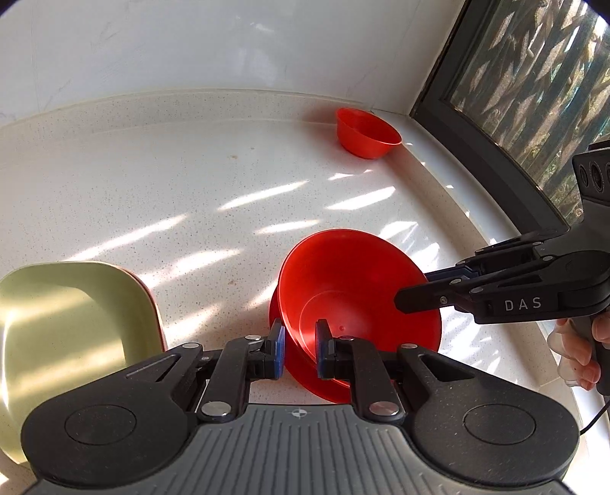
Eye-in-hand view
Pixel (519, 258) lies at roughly 15.8cm from the camera.
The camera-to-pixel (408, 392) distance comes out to 7.4cm.
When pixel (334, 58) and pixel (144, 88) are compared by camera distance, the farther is pixel (334, 58).
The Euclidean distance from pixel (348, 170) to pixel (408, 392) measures 35.1cm.
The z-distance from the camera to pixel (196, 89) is 31.6cm.
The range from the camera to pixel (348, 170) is 38.2cm.
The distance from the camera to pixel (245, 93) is 35.1cm.
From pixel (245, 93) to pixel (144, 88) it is 14.7cm.
